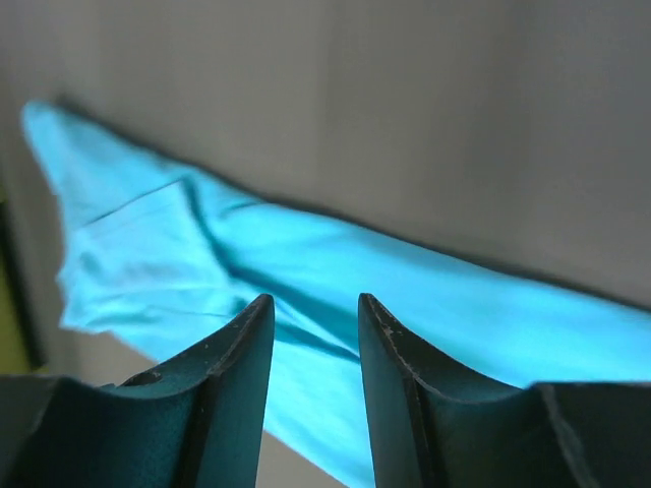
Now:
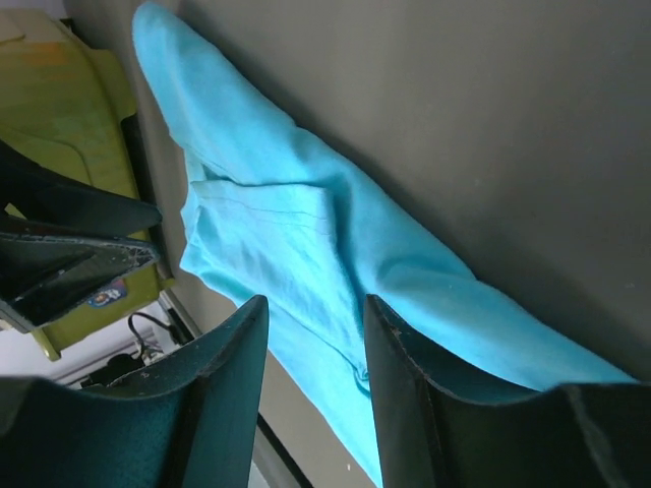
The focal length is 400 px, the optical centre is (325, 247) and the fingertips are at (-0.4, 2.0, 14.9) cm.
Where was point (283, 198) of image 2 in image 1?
[153, 200]
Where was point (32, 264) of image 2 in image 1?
out of view
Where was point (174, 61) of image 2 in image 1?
[60, 132]
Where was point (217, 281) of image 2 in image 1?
[102, 321]
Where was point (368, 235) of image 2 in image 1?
[212, 200]
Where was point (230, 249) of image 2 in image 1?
[115, 274]
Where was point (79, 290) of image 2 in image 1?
out of view
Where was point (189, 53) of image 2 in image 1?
[73, 125]
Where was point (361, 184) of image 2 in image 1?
[201, 175]
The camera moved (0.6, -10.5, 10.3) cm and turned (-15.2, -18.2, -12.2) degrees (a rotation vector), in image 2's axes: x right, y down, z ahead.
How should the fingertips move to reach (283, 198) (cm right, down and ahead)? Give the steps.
In image 1: (153, 200)
Lens distortion: small
Without the rotation = (153, 200) rotated by (15.2, 18.2, 12.2) degrees = (307, 71)
Shift in y = 71 - 198 = -127 px
Pixels from centre = 71 - 247 = -176 px
Depth = (focal length × move down - pixels from centre × move ahead) / shift = (400 × (-10.5) - (-176) × 10.3) / (-127) = (-4200 - (-1812.8)) / (-127) = -2387.2 / (-127) = 18.8 cm
Right of the camera = (x - centre x) × depth / focal length = (283 - 325) × 18.8 / 400 = -2.0 cm
Down from the camera = (y - centre y) × depth / focal length = (198 - 247) × 18.8 / 400 = -2.3 cm
Offset = (right, down, depth) - fingertips = (-2.0, -2.3, 18.8) - (-0.4, 2.0, 14.9) = (-1.6, -4.3, 3.9) cm
Between the fingers? no
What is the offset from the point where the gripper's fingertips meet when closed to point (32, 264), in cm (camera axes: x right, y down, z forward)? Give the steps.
In image 1: out of view, so can't triangulate
Depth ≈ 22.5 cm
Right of the camera ≈ -16.8 cm
Down from the camera ≈ 1.0 cm
Offset = (right, down, depth) - fingertips = (-16.8, 1.0, 22.5) - (-0.4, 2.0, 14.9) = (-16.4, -1.0, 7.6) cm
Between the fingers? no
